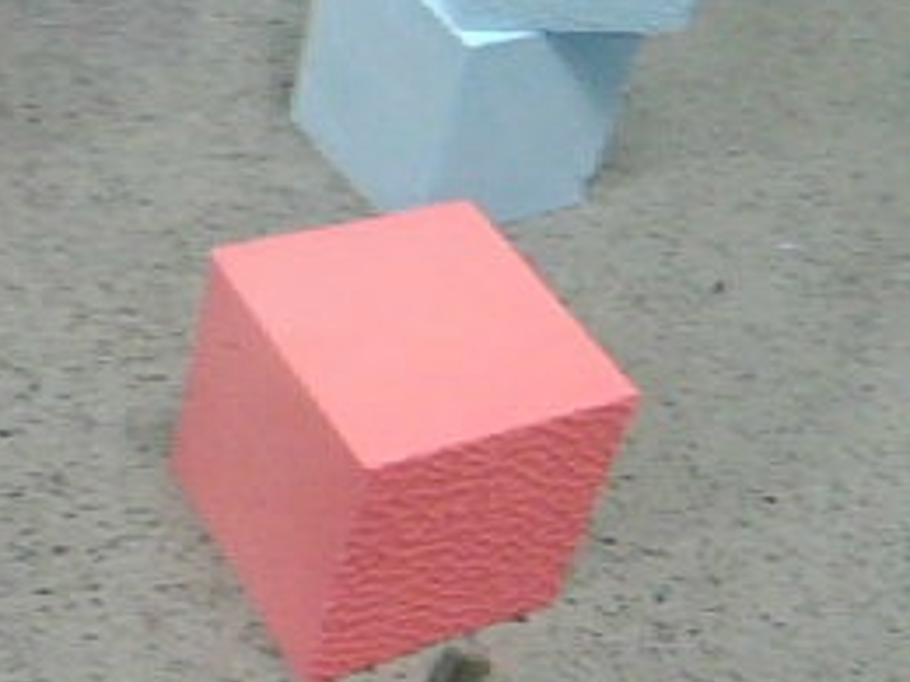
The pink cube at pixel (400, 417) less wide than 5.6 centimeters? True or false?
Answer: False
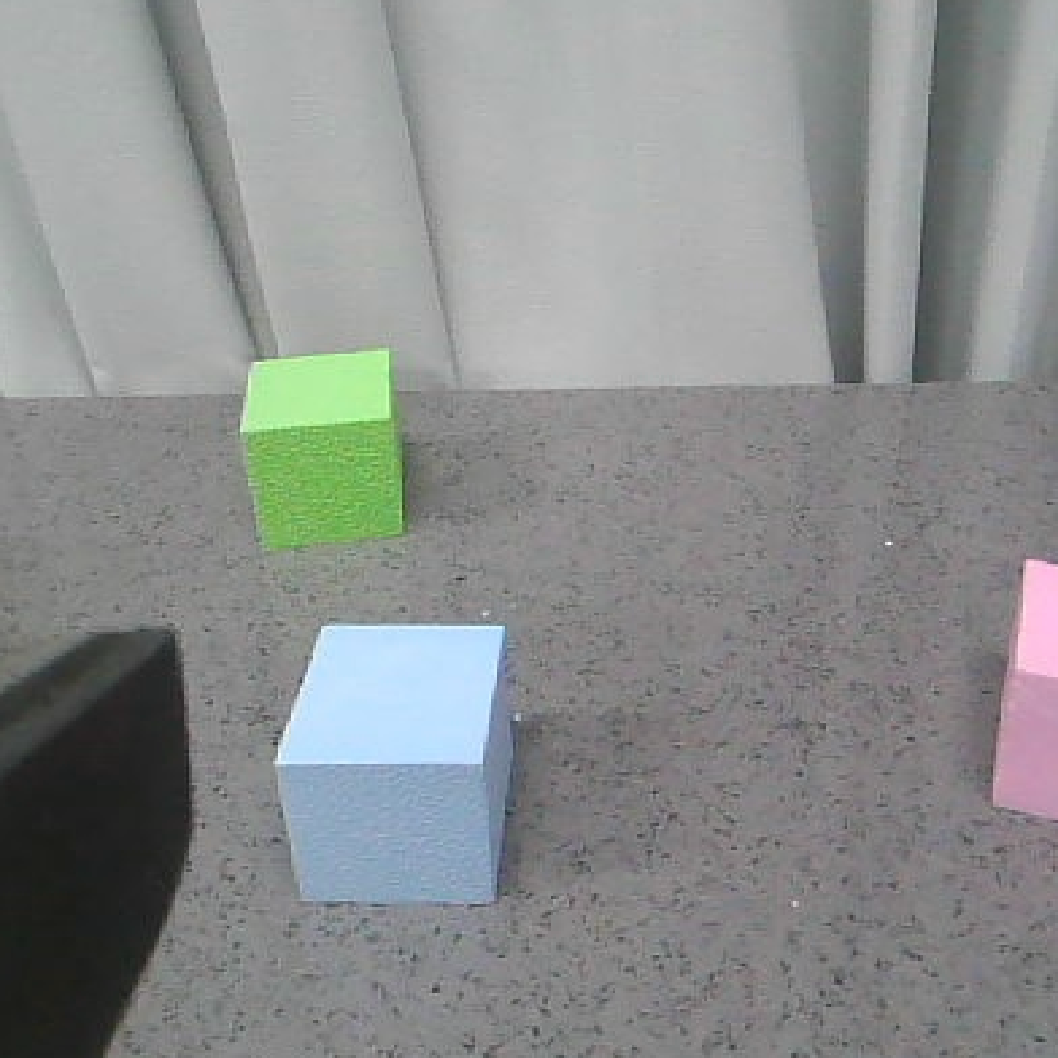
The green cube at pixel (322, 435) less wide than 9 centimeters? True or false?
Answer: True
